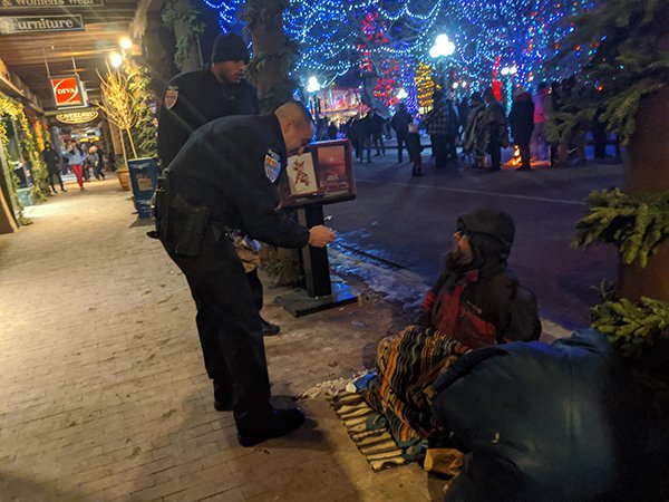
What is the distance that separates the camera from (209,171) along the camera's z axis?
2648mm

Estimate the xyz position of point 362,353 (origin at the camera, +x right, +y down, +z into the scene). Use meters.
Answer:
(0.20, 0.73, 3.85)

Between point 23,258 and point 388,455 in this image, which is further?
point 23,258

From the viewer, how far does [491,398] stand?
1669 mm

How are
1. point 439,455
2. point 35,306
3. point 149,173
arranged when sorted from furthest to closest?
1. point 149,173
2. point 35,306
3. point 439,455

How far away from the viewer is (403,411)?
2.76m

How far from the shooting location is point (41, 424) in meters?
3.33

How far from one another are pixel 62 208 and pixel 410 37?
22479 mm

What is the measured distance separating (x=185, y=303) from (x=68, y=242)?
5.05 meters

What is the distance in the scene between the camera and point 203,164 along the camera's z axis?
265 centimetres

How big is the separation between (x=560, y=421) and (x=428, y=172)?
1306cm

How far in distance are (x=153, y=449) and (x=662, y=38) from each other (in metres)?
3.06

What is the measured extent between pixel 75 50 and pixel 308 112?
511 inches

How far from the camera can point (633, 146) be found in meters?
2.15

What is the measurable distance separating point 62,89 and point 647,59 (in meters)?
17.4

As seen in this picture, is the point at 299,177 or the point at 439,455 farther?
the point at 299,177

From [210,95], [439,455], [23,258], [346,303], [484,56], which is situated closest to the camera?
[439,455]

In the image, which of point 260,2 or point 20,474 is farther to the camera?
point 260,2

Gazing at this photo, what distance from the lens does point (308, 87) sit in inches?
1452

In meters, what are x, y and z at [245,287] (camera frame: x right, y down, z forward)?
(-0.47, 0.19, 2.81)

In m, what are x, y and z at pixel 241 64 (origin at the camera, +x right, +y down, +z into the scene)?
(-0.68, -1.36, 3.89)

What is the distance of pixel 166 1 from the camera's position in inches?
273

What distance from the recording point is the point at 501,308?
103 inches
